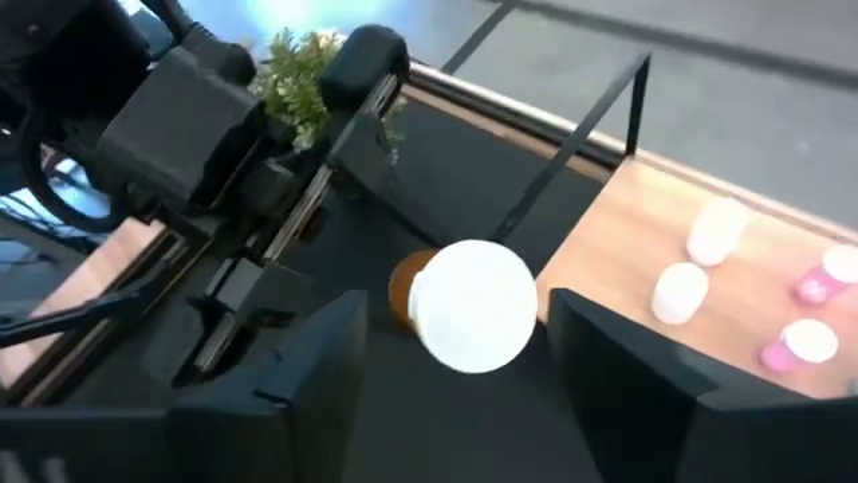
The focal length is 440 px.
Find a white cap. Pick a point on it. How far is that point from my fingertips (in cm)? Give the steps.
Where the fingertips would meet: pixel (469, 315), depth ≈ 10.9 cm
White cap: pixel (472, 295), depth ≈ 14.2 cm
Ahead = object depth − fingertip depth = 14.2 − 10.9 = 3.3 cm
Right of the fingertips ≈ 0.4 cm
Down from the fingertips ≈ -0.1 cm
Distance = √(ahead² + right² + down²) = √(3.3² + 0.4² + (-0.1)²) = 3.3 cm
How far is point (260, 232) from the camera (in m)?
0.194
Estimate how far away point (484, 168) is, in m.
0.559
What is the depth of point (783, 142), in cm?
128.8
